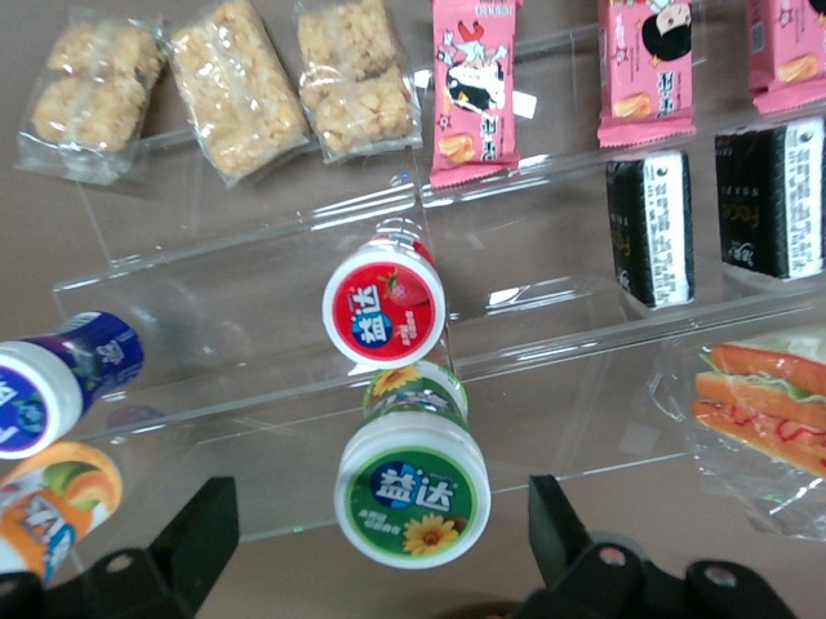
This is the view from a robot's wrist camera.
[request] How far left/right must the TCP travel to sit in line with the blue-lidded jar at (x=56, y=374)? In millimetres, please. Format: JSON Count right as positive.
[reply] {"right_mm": -164}
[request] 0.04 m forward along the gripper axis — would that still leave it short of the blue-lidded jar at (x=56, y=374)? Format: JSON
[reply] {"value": true}
